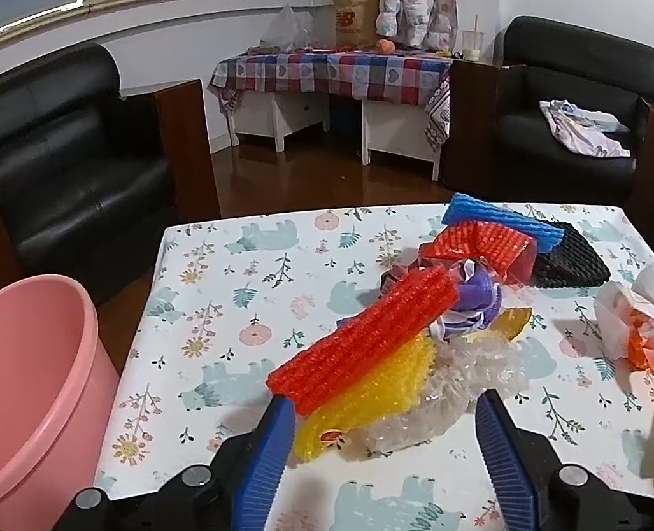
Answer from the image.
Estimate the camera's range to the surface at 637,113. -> 1132 mm.
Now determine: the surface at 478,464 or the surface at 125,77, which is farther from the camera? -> The surface at 125,77.
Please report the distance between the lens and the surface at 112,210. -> 987 mm.
